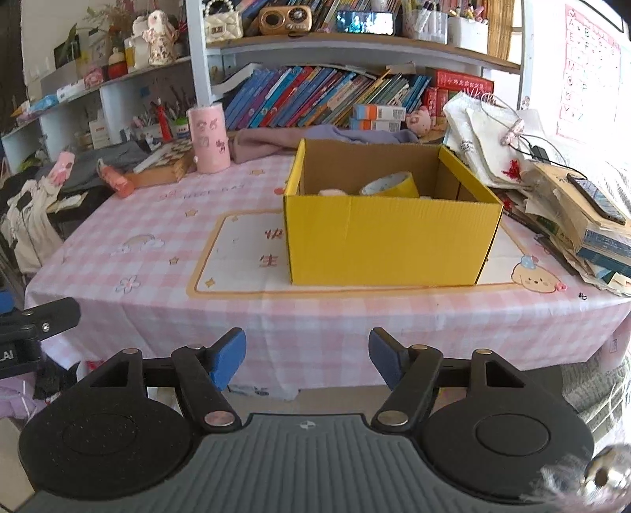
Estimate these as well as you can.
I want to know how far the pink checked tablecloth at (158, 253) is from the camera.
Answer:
Roughly 0.416 meters from the viewpoint.
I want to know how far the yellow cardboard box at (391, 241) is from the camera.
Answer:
Roughly 0.301 meters from the viewpoint.
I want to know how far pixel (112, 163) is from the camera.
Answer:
Roughly 0.636 meters from the viewpoint.
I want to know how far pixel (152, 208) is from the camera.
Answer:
Roughly 0.538 meters from the viewpoint.
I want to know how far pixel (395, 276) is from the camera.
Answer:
Roughly 0.332 meters from the viewpoint.
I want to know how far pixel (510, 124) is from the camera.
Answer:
Roughly 0.563 meters from the viewpoint.
